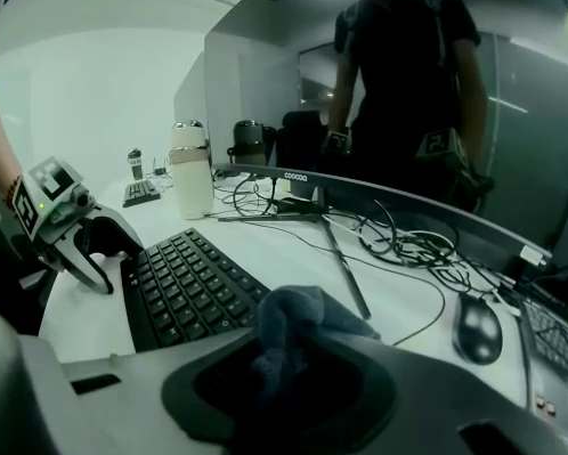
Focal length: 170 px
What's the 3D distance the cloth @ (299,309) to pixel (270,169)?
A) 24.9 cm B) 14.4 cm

A) 24.9 cm

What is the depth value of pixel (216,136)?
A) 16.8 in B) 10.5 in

A) 16.8 in

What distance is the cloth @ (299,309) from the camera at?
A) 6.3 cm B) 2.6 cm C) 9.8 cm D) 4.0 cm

C) 9.8 cm

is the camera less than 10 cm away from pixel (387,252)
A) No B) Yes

A) No

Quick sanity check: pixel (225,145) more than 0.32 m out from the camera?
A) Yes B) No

A) Yes

